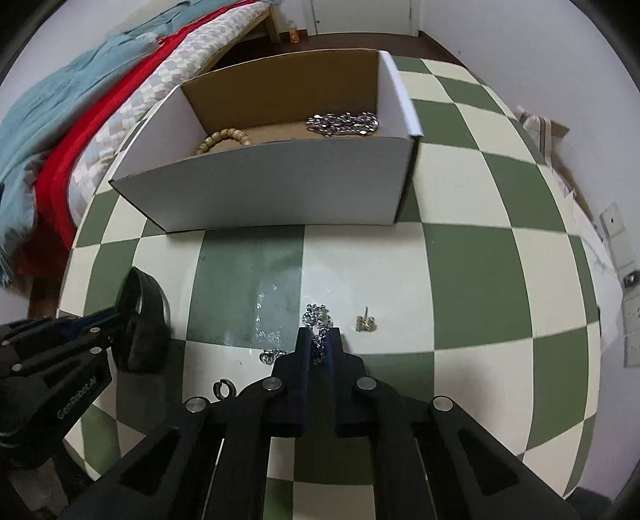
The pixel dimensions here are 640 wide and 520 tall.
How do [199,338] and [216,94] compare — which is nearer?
[199,338]

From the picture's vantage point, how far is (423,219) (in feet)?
0.475

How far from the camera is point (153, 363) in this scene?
12.4 centimetres

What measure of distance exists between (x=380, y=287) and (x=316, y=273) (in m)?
0.037

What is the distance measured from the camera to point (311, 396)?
4.65 inches

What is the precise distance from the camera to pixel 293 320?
0.133 m

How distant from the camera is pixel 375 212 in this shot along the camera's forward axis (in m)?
0.134

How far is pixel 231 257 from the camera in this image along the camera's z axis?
0.498ft

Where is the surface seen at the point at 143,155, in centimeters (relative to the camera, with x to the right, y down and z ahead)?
(-12.4, -8.3, 12.8)

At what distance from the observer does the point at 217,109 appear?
0.174m

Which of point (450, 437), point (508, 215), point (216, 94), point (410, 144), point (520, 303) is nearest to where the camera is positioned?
point (450, 437)

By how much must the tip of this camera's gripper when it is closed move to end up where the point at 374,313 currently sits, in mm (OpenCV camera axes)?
(29, -14, 0)

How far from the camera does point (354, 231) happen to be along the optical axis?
5.79 inches

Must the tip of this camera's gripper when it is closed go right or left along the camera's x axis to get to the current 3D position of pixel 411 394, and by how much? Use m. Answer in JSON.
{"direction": "right", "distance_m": 0.048}

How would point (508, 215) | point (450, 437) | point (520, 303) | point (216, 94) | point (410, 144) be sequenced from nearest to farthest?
point (450, 437) → point (410, 144) → point (520, 303) → point (508, 215) → point (216, 94)

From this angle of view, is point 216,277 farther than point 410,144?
Yes

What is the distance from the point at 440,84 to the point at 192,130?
280 millimetres

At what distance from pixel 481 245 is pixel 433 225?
0.035m

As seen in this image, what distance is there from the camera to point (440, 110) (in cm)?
18.4

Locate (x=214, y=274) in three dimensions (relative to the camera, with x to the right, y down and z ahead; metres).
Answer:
(-0.067, 0.002, 0.149)

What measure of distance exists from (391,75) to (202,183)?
12.2 centimetres

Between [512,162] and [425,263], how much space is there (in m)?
0.148

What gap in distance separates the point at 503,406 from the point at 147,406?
9.08 inches

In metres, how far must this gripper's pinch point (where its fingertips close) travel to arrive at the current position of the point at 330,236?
0.061

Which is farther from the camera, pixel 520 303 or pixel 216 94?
pixel 216 94

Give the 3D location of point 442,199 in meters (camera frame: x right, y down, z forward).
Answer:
(0.085, -0.049, 0.148)

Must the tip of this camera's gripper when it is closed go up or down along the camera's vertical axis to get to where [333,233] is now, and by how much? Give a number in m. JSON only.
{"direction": "up", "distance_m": 0.060}
